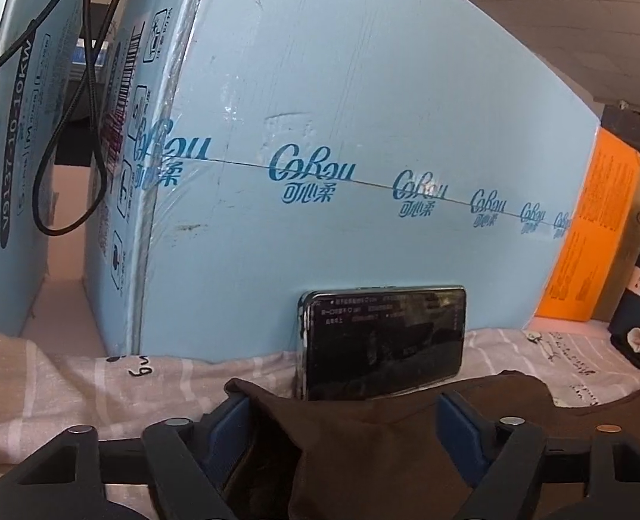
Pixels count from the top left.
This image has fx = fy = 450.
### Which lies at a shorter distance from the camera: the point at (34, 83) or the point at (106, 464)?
the point at (106, 464)

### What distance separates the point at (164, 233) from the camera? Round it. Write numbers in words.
nineteen centimetres

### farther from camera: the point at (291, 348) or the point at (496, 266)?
the point at (496, 266)

